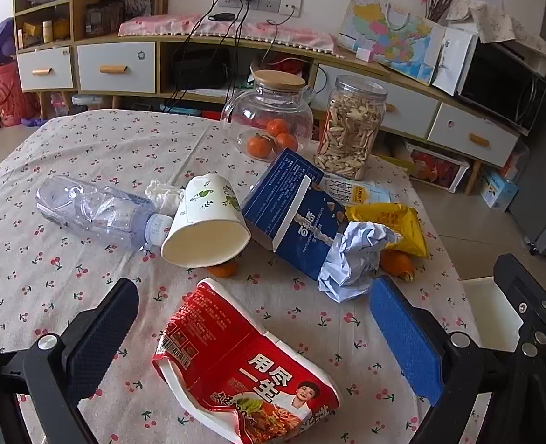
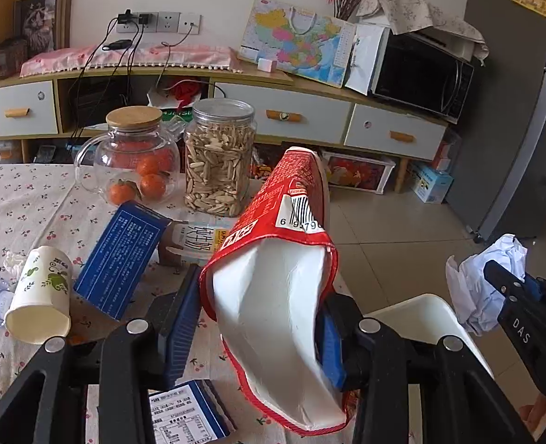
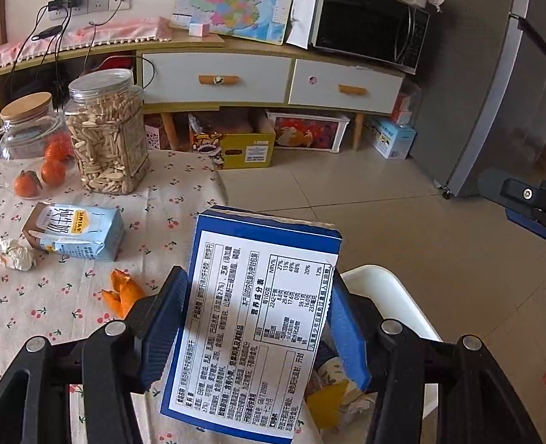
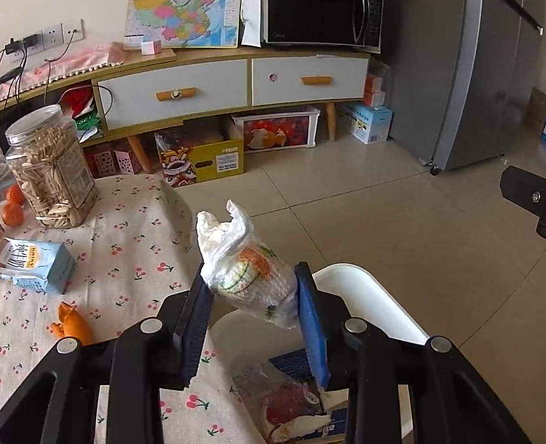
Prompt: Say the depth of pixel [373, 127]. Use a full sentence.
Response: From the lens, pixel [373, 127] is about 112.3 centimeters away.

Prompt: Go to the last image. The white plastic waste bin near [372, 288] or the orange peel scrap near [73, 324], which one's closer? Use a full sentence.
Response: In the depth comparison of the orange peel scrap near [73, 324] and the white plastic waste bin near [372, 288], the closer one is the orange peel scrap.

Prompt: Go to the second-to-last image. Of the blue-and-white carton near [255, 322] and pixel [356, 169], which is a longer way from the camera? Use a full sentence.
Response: Between the blue-and-white carton near [255, 322] and pixel [356, 169], the greater distance from the camera belongs to pixel [356, 169].

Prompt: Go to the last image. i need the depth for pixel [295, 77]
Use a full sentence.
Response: Pixel [295, 77] has a depth from the camera of 87.9 centimeters.

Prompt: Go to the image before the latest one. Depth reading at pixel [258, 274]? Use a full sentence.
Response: The distance from the camera to pixel [258, 274] is 10.8 centimeters.

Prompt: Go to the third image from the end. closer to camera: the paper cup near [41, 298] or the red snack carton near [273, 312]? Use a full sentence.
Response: Of the paper cup near [41, 298] and the red snack carton near [273, 312], nearest the camera position is the red snack carton.

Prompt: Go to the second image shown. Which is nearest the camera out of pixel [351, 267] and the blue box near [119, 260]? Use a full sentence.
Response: Of pixel [351, 267] and the blue box near [119, 260], nearest the camera position is the blue box near [119, 260].

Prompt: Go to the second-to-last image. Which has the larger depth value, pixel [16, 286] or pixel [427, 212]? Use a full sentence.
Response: Of pixel [16, 286] and pixel [427, 212], the more remote from the camera is pixel [427, 212].

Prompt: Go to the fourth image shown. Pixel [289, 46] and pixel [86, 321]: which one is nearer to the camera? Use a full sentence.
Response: Of pixel [289, 46] and pixel [86, 321], the camera is closer to pixel [86, 321].

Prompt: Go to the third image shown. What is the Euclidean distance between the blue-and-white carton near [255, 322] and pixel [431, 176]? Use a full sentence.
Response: Measured point to point, the blue-and-white carton near [255, 322] and pixel [431, 176] are 124.6 centimeters apart.

